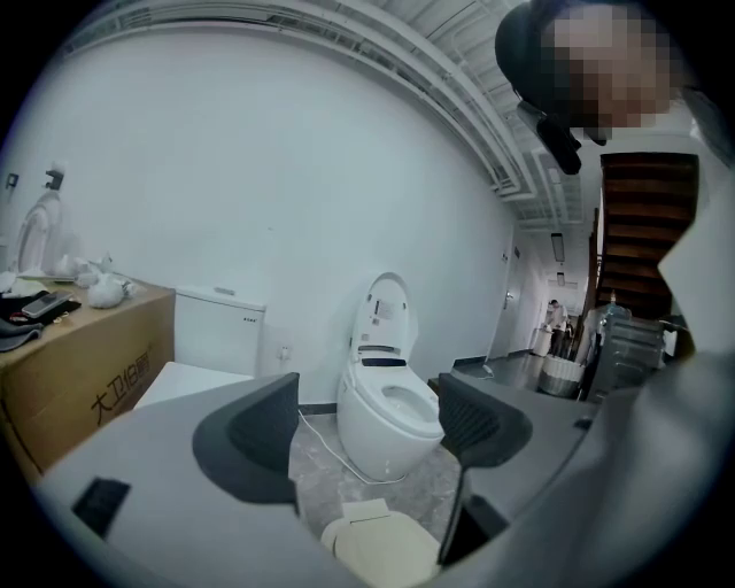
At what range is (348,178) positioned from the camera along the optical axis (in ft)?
2.921

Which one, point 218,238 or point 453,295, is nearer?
point 218,238

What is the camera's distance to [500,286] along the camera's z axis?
2015 millimetres

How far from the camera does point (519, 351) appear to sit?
3113 millimetres

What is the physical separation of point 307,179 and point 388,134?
725mm

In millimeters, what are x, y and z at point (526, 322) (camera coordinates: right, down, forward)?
(3550, 650, 3090)

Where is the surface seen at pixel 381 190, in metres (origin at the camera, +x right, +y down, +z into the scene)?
(0.082, -0.657, 1.003)

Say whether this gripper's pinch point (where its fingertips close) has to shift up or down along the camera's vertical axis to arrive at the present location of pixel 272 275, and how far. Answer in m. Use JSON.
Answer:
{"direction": "up", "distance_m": 0.142}

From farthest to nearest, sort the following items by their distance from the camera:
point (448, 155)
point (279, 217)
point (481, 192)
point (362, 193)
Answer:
point (481, 192) > point (448, 155) > point (362, 193) > point (279, 217)

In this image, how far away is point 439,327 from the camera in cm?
142.2

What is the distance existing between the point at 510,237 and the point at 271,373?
3.195m

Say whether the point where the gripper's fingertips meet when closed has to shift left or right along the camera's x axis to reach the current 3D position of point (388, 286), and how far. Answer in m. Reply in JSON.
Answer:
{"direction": "right", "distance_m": 0.111}

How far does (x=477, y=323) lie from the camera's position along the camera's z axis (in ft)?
5.840

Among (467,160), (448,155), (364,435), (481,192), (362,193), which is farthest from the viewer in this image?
(481,192)

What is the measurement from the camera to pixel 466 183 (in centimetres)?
143.9

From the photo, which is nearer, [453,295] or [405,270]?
[405,270]

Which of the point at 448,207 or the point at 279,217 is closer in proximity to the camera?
the point at 279,217

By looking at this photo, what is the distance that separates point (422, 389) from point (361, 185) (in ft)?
3.908

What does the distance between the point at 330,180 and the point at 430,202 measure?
0.782 m

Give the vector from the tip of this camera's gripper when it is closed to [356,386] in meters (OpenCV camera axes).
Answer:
(-0.065, 0.374, 0.626)

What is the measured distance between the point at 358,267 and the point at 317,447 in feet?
3.371

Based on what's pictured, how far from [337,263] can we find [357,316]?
308 mm

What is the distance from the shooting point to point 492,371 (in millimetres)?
1689

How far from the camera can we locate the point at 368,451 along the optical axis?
1.974 ft

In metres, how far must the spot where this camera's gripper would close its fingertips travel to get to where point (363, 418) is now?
0.712

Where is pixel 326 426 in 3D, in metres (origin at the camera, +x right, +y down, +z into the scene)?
(-0.255, 0.807, 0.881)

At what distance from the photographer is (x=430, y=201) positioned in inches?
47.60
